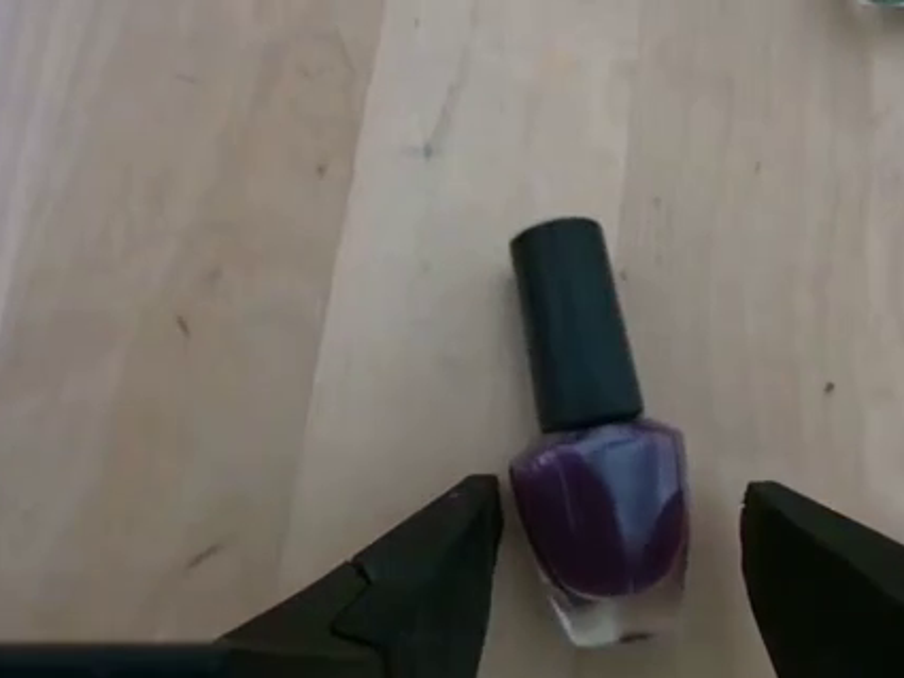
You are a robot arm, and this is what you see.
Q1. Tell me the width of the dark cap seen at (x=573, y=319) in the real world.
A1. Approximately 1.4 cm.

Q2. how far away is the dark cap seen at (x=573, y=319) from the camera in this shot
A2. It's roughly 10.0 cm from the lens.

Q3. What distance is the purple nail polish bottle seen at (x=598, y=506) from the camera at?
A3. It's 9.2 cm away.

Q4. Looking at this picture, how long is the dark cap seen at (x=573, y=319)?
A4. around 3.2 cm

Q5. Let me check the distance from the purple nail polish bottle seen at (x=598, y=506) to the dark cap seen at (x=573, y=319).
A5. ~2.7 cm

